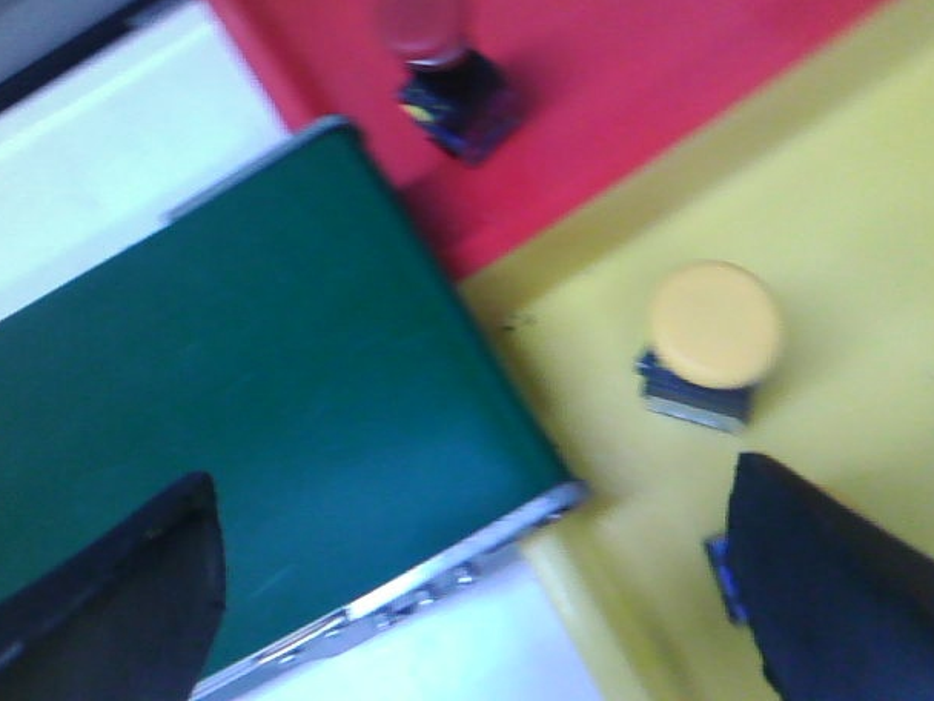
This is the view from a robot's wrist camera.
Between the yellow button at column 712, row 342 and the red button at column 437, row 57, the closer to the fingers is the yellow button.
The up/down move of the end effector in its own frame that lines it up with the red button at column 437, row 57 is 6.3 cm up.
